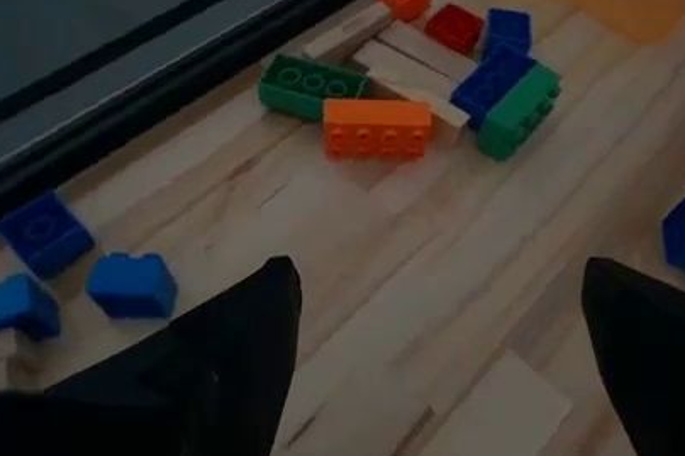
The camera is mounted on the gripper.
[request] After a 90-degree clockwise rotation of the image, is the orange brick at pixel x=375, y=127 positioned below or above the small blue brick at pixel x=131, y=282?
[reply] below
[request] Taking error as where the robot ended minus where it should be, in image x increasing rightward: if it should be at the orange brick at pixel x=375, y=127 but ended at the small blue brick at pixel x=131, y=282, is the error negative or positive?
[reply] negative
